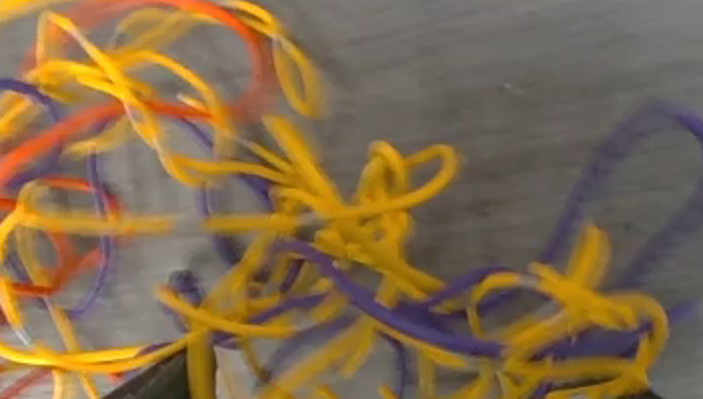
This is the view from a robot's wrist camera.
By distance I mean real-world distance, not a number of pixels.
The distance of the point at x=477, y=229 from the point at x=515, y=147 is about 0.016 m.
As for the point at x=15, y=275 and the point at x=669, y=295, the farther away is the point at x=15, y=275.
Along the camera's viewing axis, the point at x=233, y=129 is 0.156 m out.
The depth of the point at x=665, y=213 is 0.138 m.
